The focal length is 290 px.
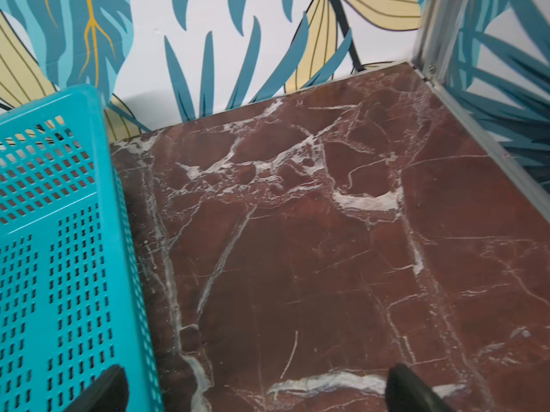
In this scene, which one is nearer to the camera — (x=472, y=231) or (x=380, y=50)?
(x=472, y=231)

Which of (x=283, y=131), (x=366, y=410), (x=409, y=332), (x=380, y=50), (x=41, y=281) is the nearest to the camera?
(x=366, y=410)

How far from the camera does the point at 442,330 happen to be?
0.22 m

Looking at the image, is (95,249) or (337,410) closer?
(337,410)

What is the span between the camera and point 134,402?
0.14 m

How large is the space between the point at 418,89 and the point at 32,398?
496mm

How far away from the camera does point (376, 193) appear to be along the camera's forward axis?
0.983 ft

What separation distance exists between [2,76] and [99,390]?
1.435 feet

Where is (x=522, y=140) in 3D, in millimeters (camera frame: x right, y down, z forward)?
(272, -67, 347)

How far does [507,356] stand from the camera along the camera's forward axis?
0.21 meters

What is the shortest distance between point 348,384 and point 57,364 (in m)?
0.24

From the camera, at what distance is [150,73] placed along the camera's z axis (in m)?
0.38

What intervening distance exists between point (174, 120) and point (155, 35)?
0.11 metres

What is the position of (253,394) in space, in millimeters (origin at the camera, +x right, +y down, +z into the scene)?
(-16, 129, 211)

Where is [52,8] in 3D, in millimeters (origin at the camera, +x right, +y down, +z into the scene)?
(-245, -203, 308)

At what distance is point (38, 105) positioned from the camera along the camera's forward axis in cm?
28.0

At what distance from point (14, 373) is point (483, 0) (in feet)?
1.95

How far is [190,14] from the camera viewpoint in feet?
1.14

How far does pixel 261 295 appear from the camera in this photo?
252 mm

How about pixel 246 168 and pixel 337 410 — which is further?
pixel 246 168

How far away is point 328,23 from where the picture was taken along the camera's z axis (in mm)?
392

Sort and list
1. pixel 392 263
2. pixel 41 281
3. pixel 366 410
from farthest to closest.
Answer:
1. pixel 41 281
2. pixel 392 263
3. pixel 366 410

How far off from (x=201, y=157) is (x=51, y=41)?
21.2 cm
